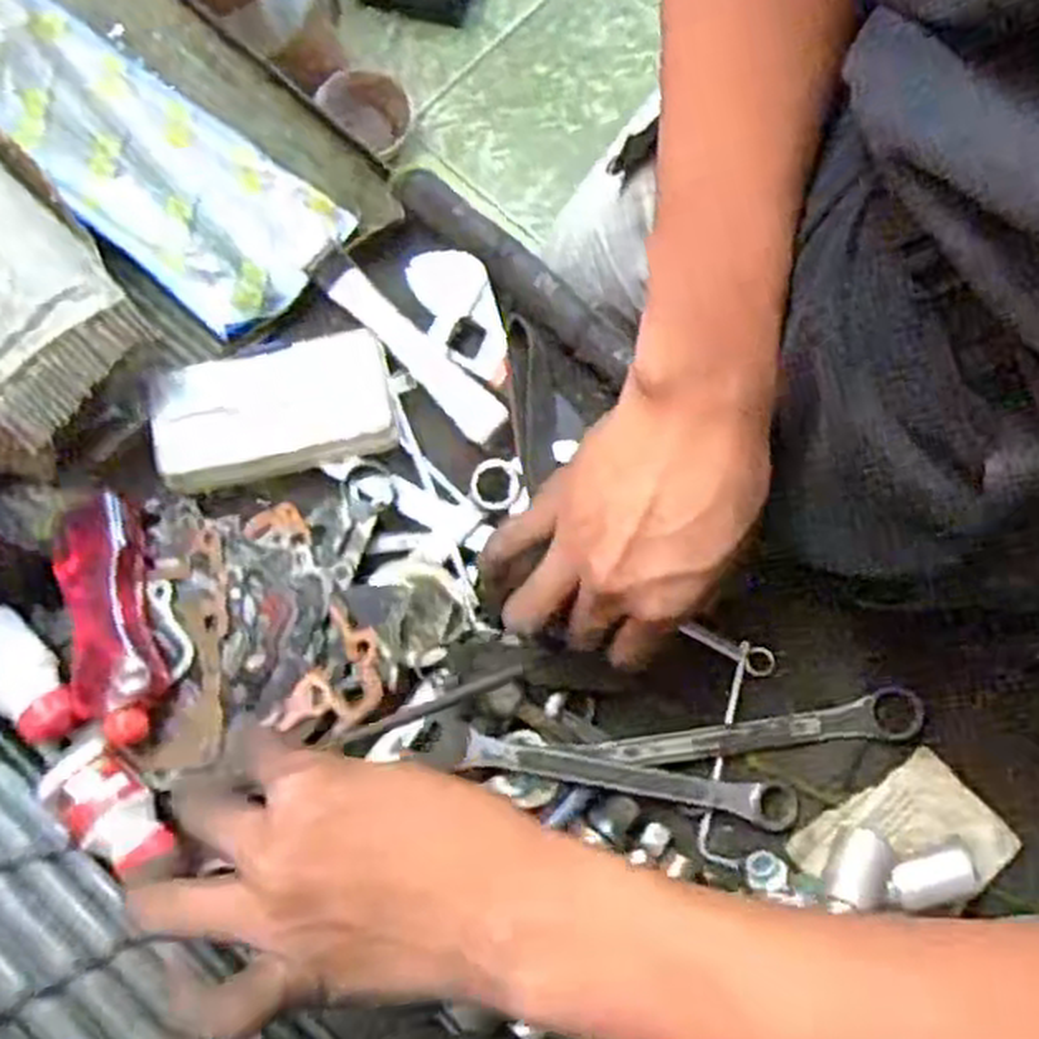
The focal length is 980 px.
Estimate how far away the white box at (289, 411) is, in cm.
52.0
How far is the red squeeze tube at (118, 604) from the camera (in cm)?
49.6
